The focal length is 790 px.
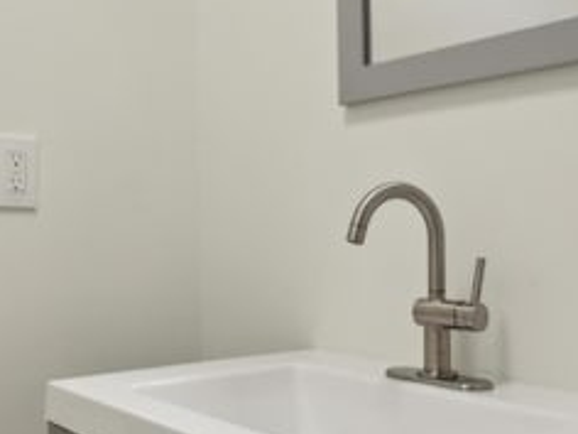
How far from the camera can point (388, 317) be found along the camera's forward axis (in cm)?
108

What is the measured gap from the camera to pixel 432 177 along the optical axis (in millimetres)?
1033

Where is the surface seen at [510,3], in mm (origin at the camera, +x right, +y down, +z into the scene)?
(251, -246, 955)

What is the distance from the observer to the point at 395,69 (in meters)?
1.06

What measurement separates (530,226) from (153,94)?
68 cm

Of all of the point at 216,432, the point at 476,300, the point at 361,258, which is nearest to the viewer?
the point at 216,432

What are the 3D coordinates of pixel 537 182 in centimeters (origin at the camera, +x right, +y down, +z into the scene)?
(27, -4, 93)

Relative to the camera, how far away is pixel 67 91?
1.23 m

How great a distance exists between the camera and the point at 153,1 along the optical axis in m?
1.34

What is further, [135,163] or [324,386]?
[135,163]

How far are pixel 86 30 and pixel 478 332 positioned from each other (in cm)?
76

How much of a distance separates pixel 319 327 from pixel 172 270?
1.02 feet

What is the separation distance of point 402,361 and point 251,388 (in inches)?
8.0

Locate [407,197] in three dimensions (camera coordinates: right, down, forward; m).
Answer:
(0.13, -0.02, 0.93)

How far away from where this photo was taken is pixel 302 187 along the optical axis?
47.8 inches

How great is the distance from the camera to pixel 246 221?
130cm

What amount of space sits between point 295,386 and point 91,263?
0.41 metres

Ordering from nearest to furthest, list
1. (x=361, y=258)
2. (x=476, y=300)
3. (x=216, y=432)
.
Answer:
(x=216, y=432), (x=476, y=300), (x=361, y=258)

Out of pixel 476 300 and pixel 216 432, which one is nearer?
pixel 216 432

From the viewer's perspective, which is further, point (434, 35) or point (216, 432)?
point (434, 35)

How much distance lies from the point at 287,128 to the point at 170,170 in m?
0.25

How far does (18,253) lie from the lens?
1179 millimetres

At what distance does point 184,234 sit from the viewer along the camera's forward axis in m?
1.38
